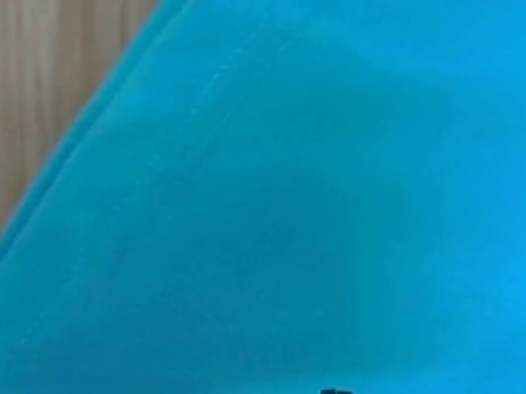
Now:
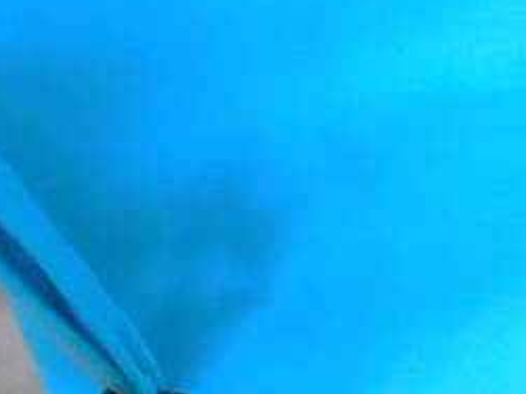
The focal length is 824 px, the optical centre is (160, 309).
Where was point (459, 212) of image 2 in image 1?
out of view
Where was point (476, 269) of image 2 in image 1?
out of view
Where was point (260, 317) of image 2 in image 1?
out of view
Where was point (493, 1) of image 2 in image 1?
out of view
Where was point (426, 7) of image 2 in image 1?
out of view
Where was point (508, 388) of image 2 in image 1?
out of view
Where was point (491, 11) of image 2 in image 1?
out of view
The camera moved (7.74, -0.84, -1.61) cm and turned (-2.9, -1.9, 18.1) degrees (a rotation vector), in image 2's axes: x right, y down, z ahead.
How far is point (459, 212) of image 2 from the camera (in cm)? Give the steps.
In image 1: out of view, so can't triangulate
Estimated depth ~ 21.2 cm
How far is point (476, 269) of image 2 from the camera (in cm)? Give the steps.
In image 1: out of view, so can't triangulate
Estimated depth ~ 22.1 cm
